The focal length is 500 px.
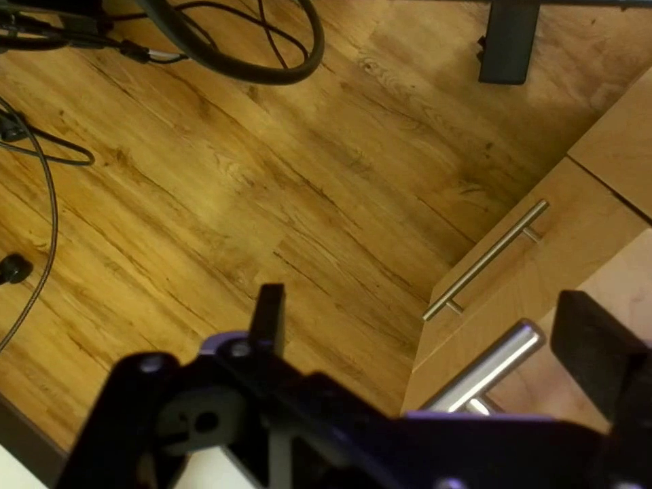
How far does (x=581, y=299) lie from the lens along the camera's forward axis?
0.149 m

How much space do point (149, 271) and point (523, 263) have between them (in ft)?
2.956

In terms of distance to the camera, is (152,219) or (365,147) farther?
(152,219)

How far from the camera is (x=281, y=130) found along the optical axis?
0.977 m

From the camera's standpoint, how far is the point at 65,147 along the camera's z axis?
45.24 inches

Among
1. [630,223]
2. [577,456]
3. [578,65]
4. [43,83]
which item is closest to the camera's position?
[577,456]

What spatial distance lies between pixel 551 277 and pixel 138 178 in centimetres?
92.9

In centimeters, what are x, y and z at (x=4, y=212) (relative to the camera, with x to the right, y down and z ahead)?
(-81.0, -8.1, 127.0)

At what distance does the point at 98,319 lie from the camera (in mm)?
1285

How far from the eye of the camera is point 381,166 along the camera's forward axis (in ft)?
3.079

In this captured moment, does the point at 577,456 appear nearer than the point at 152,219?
Yes

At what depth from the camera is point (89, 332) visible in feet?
4.294

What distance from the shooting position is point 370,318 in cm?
104.5

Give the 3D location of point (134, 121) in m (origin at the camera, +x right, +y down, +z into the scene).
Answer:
(-0.410, -0.264, 1.075)

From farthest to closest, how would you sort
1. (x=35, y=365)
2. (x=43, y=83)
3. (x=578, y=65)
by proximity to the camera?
1. (x=35, y=365)
2. (x=43, y=83)
3. (x=578, y=65)

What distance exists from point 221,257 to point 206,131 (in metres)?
0.273

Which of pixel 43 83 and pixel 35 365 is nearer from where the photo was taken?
pixel 43 83

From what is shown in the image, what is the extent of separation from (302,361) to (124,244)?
50.1 centimetres

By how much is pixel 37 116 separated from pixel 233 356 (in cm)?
125.6

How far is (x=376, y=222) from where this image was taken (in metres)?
0.976

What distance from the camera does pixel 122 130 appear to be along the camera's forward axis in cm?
109.2

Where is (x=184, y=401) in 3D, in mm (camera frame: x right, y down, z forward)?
(-30, 34, 107)
